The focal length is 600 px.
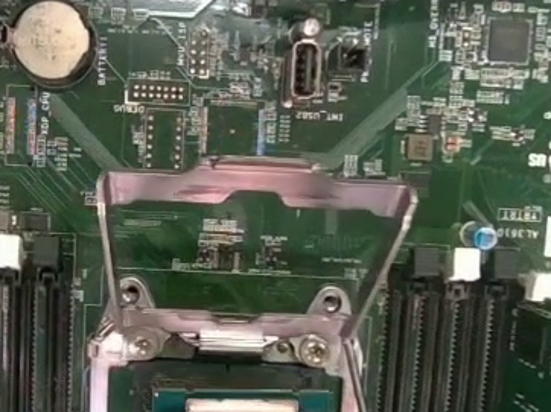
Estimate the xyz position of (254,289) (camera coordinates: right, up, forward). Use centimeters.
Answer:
(-0.6, -2.4, 17.0)

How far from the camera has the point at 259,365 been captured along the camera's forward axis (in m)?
0.167

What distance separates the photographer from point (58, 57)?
155 mm

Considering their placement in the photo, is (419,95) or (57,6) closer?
(57,6)

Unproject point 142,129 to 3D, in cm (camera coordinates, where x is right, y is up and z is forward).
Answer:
(-3.7, 2.1, 16.4)

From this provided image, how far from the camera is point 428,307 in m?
0.173

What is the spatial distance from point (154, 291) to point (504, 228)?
0.102 meters

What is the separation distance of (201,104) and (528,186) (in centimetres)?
9.6

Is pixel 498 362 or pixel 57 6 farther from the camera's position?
pixel 498 362

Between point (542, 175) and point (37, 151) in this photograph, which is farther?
point (542, 175)

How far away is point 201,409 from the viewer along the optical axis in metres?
0.145

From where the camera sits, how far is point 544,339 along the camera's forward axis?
0.517 ft

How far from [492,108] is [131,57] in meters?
0.102

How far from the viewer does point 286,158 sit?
0.170 meters

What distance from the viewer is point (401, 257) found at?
0.577ft

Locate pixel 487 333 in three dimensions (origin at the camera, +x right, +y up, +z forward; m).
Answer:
(0.059, -0.036, 0.175)

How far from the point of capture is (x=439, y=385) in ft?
0.576

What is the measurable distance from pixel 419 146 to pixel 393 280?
1.50 inches

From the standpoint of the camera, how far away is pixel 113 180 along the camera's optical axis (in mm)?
163

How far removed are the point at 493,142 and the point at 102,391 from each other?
0.131 m

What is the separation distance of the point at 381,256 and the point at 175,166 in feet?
0.208
